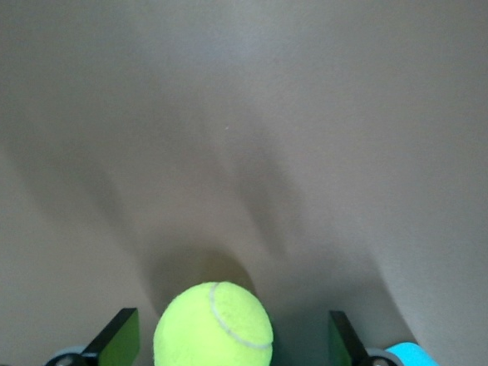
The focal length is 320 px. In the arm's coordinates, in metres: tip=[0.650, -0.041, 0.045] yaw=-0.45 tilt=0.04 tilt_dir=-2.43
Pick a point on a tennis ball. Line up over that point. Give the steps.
Tennis ball: at (214, 339)
Going straight down, the gripper lands at: (236, 318)
Error right in the image ≈ -0.009 m
Error up in the image ≈ -0.001 m
Image right, in the arm's axes = (cos(yaw), sin(yaw)) = (cos(-0.45), sin(-0.45)) = (0.900, -0.435)
Image up, in the arm's axes = (-sin(yaw), cos(yaw)) = (0.435, 0.900)
Move = error right × image right + error up × image up = -0.009 × (0.900, -0.435) + (-0.001) × (0.435, 0.900) = (-0.009, 0.003) m
Goal = tip + move = (0.650, -0.041) + (-0.009, 0.003) = (0.641, -0.038) m
Distance to move = √((-0.009)² + 0.003²) = 0.009 m
Lined up already (within 0.02 m)? 0.009 < 0.02, so yes
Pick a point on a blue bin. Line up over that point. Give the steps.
Blue bin: at (410, 358)
Going straight down, the gripper lands at: (236, 318)
Error right in the image ≈ 0.105 m
Error up in the image ≈ -0.044 m
Image right, in the arm's axes = (cos(yaw), sin(yaw)) = (cos(-0.45), sin(-0.45)) = (0.900, -0.435)
Image up, in the arm's axes = (-sin(yaw), cos(yaw)) = (0.435, 0.900)
Move = error right × image right + error up × image up = 0.105 × (0.900, -0.435) + (-0.044) × (0.435, 0.900) = (0.075, -0.085) m
Goal = tip + move = (0.650, -0.041) + (0.075, -0.085) = (0.725, -0.126) m
Distance to move = √(0.075² + (-0.085)²) = 0.113 m
Lined up already (within 0.02 m)? 0.113 ≥ 0.02, so no
